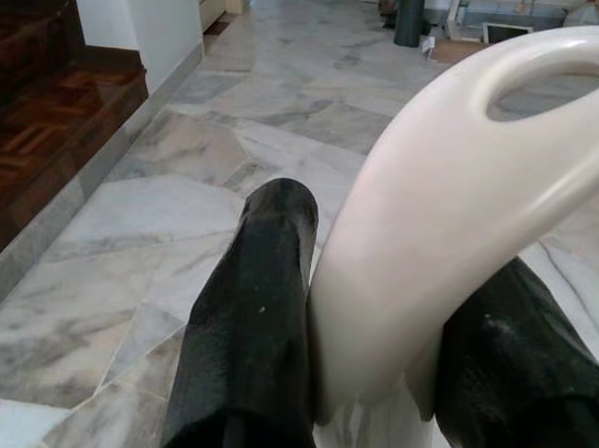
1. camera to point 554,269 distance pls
In this image, the depth of point 554,269 is roughly 42.6 inches.
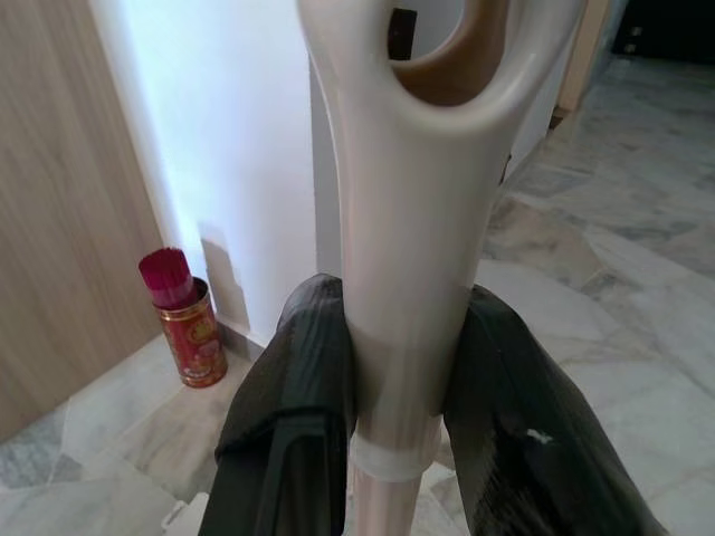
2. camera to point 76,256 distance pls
In this image, the depth of point 76,256 is roughly 35.1 inches.
